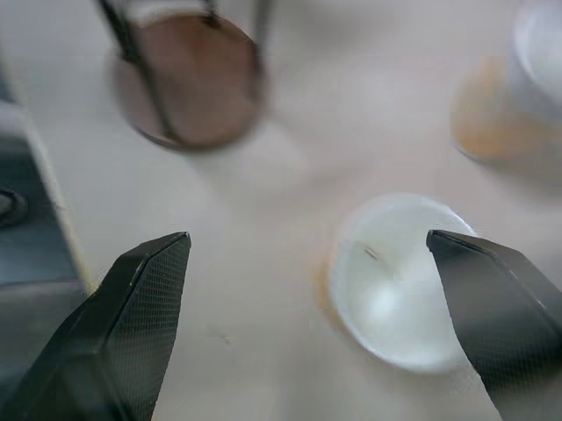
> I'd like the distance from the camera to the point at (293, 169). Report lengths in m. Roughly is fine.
~0.25 m.
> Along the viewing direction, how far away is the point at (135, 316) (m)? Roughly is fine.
~0.07 m.
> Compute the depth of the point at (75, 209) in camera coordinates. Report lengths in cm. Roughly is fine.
~22 cm.
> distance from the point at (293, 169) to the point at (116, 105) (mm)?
~129 mm.
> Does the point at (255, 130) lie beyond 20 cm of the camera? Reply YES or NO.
YES.
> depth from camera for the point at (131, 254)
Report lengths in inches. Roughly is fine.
~3 in.
